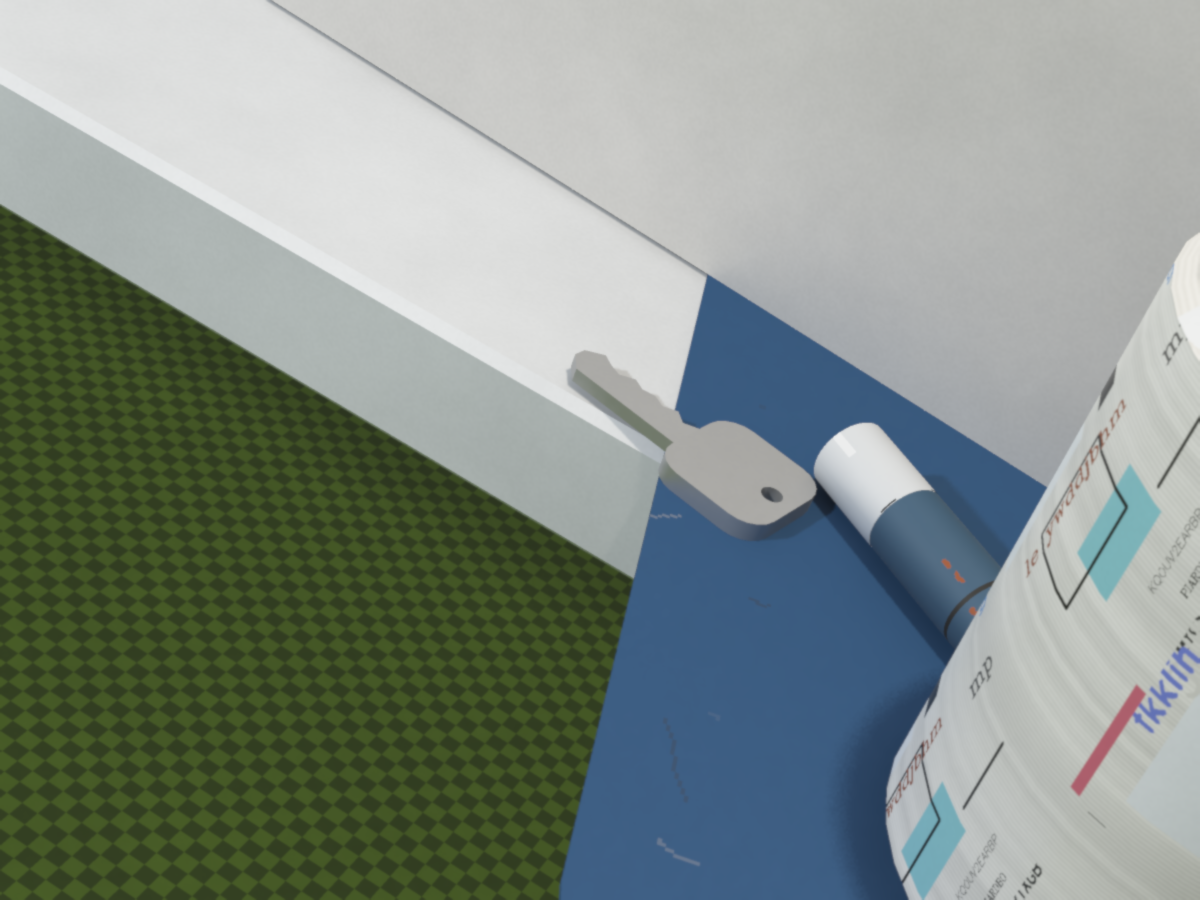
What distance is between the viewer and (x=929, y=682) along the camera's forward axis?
1.078 ft

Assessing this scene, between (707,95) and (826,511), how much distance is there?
0.088 m

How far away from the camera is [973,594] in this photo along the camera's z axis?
0.329m

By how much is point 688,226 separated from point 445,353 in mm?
64

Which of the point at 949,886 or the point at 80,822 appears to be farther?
the point at 80,822

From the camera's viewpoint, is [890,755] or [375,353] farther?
[375,353]

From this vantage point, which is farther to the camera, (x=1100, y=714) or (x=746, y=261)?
(x=746, y=261)

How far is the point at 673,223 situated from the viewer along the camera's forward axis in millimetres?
407

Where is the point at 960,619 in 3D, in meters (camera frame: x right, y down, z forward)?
(0.058, 0.027, 0.329)

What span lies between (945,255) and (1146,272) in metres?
0.038

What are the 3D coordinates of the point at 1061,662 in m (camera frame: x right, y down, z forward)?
(0.057, 0.026, 0.252)

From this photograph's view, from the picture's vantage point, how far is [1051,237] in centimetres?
36.5

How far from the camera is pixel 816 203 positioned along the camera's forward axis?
1.272ft

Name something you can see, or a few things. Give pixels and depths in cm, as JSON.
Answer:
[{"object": "key", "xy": [706, 457], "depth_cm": 35.1}]

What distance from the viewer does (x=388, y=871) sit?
115.9 centimetres

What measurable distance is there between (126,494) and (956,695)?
1.117m

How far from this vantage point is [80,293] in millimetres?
1488

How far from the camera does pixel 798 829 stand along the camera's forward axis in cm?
29.4
